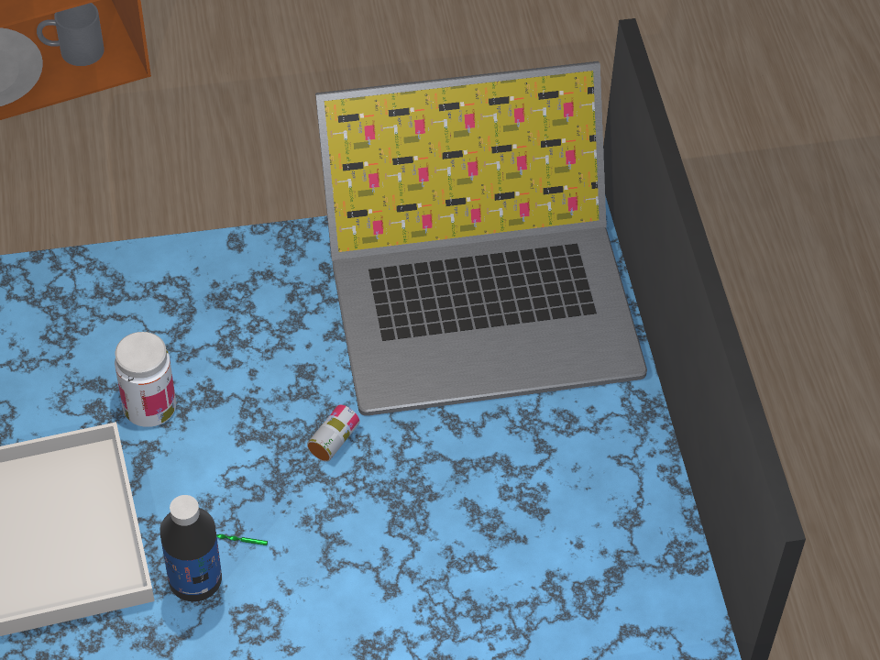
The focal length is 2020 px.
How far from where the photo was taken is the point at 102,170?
3.495 metres

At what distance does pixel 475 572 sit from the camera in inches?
88.40

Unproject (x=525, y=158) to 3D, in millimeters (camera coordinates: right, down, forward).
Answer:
(105, -211, 2481)

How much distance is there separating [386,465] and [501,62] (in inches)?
58.86

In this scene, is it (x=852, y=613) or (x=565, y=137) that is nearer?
(x=565, y=137)

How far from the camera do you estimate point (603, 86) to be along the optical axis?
3.637m

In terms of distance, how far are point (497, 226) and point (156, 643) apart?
683 millimetres

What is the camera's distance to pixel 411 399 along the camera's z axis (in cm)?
237.0

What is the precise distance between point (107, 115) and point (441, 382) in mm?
1397

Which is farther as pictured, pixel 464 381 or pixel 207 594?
pixel 464 381

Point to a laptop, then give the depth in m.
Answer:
[474,238], 2.512 m

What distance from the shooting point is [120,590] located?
7.282 ft

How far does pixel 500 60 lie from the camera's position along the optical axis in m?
3.672

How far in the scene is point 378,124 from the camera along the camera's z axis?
243.4cm

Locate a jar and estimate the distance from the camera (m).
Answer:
[145,379], 2.278 m

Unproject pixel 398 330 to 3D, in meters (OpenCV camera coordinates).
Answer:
(-0.050, 0.001, 2.429)

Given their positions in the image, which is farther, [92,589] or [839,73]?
[839,73]

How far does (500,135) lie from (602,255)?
19.8 centimetres

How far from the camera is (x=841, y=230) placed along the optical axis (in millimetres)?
3444
